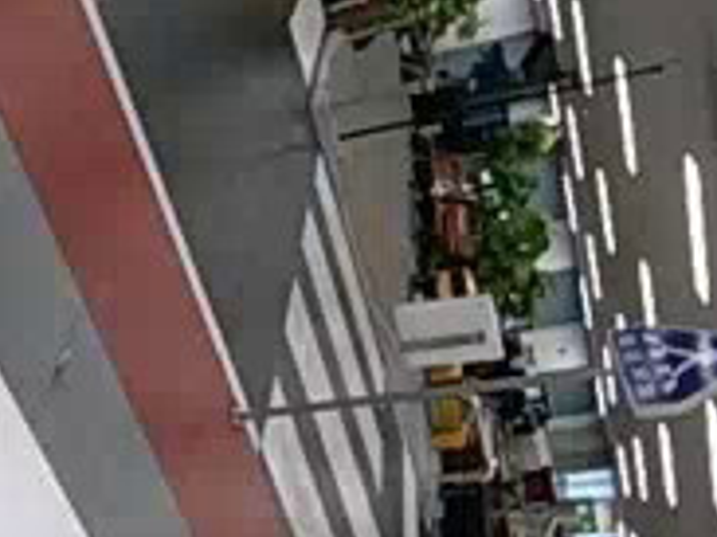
### How far is pixel (x=342, y=319) from me, looking through this camera? Give it in m.
6.2

### Depth of pixel (x=562, y=437) from the viewer? Give it in m.
11.4

### What depth does the camera see pixel (x=213, y=225) at? Give it in m.
3.9

### Give the depth of pixel (x=37, y=29) relative to the camera. Give it in m.
2.5

### Need depth of pixel (x=483, y=131) from the camera. Give it in m.
12.6

### Is pixel (x=5, y=127) less than 1 meter out from the lens?
No.

### How far away does pixel (x=362, y=41) sit from the point where this was shot? Give it in m.
9.6

